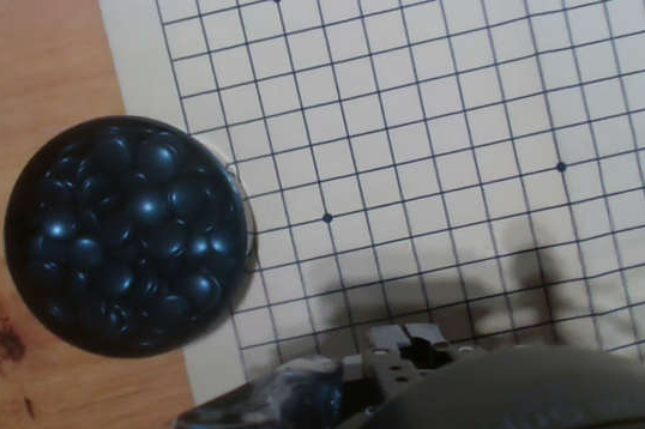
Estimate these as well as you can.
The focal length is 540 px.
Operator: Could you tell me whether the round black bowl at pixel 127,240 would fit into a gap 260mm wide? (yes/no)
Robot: yes
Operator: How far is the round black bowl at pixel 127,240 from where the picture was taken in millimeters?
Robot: ~297mm
